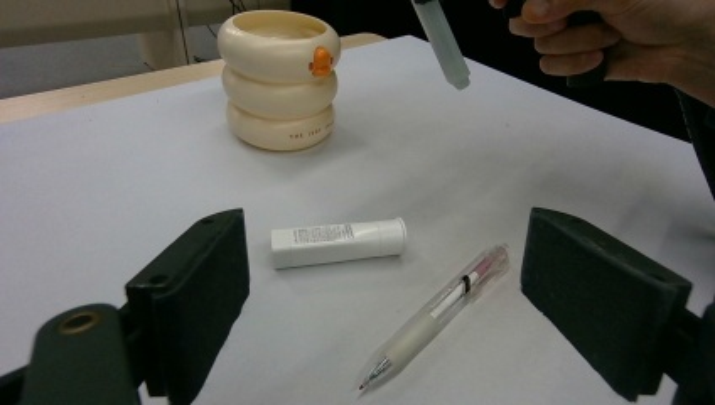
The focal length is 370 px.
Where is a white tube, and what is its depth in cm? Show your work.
Location: (338, 243)
Endpoints: (272, 250), (405, 235)
Apparent size = sqrt((405 - 272)**2 + (250 - 235)**2) = 134 px
Real size ~ 8.6 cm
Depth = focal length * real size / apparent size = 370 * 8.6 / 134 = 23.7 cm
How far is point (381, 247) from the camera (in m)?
0.242
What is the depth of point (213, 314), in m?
0.078
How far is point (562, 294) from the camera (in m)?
0.085
